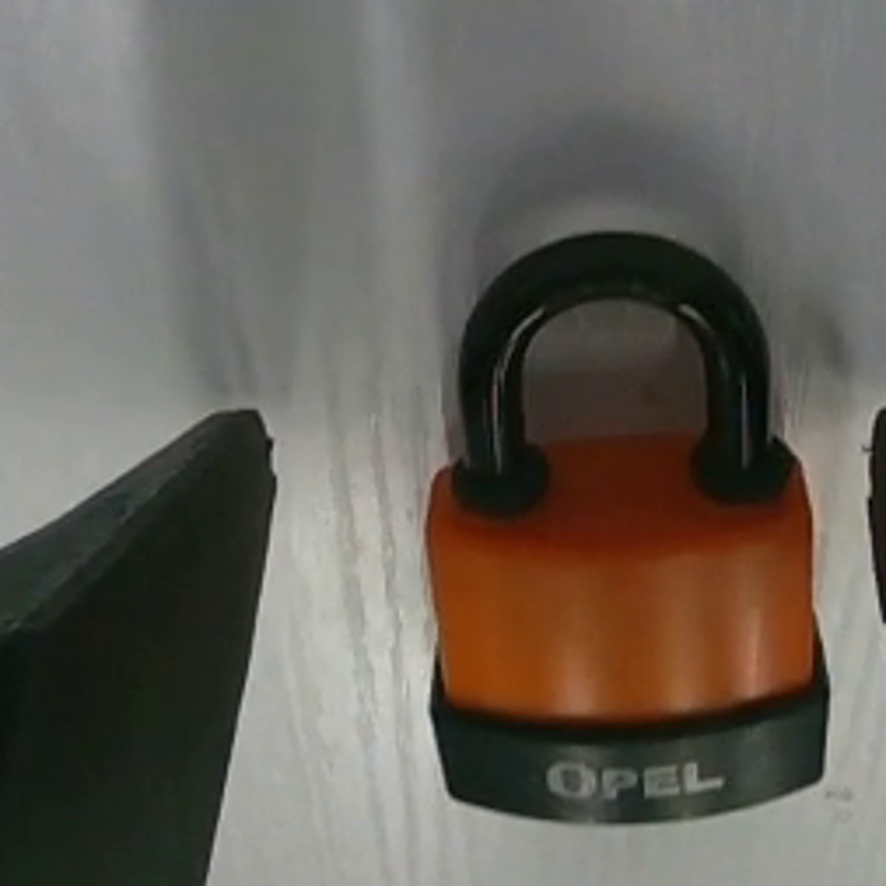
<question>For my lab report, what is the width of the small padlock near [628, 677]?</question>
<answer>Something like 4.0 cm.</answer>
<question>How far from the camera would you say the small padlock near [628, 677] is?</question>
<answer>It's roughly 14.7 cm from the lens.</answer>
